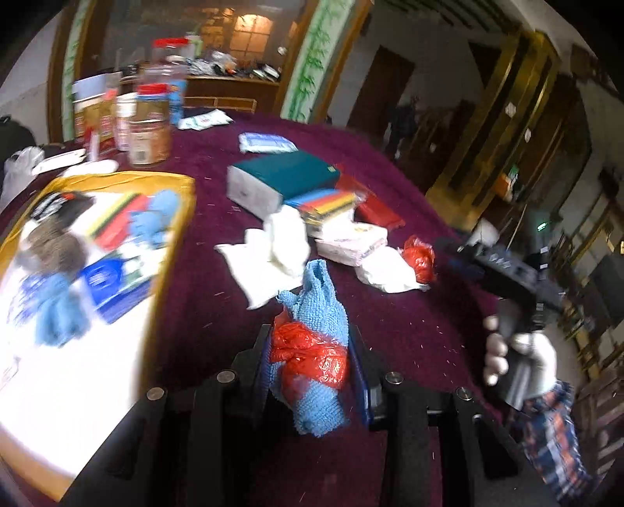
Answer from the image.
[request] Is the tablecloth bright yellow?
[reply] No, it's dark purple.
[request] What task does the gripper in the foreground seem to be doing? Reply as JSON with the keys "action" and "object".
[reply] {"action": "picking up or holding", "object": "light blue knitted cloth bundle wrapped in red plastic"}
[request] I'm wondering how far the point at (257,391) is from the purple velvet tablecloth at (409,324). [inches] Tell me briefly.
[reply] Just about 8.4 inches.
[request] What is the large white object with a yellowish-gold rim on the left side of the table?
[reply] It is a tray with various small items on it.
